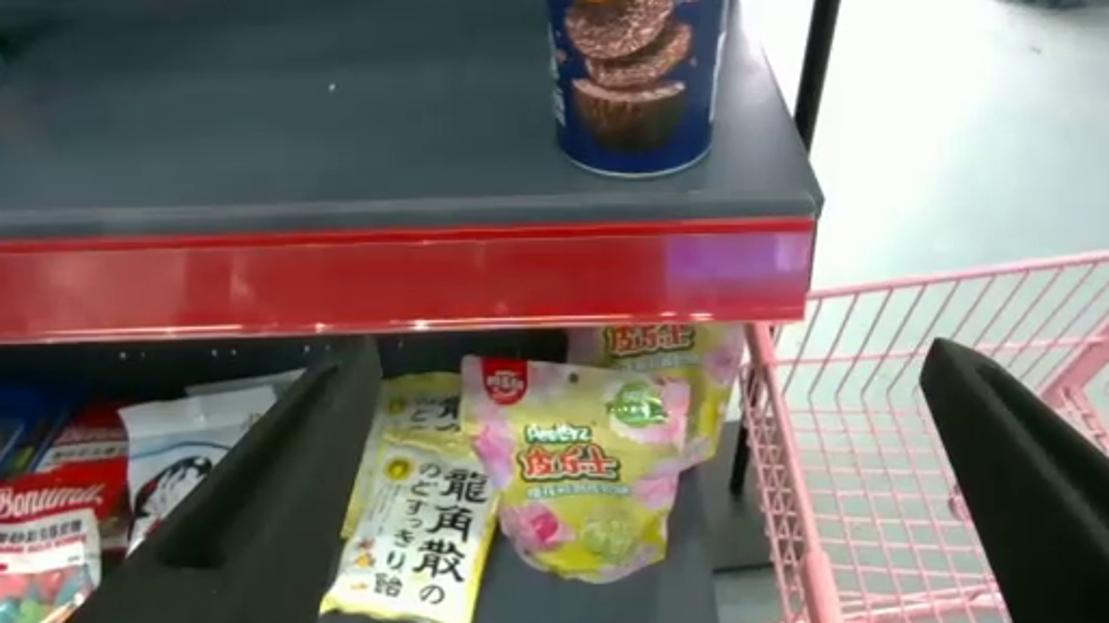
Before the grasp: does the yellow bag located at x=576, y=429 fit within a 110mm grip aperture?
No
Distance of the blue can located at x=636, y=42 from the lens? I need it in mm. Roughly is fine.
Its depth is about 241mm.
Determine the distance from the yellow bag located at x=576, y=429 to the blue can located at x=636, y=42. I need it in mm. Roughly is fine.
Somewhere around 332mm.
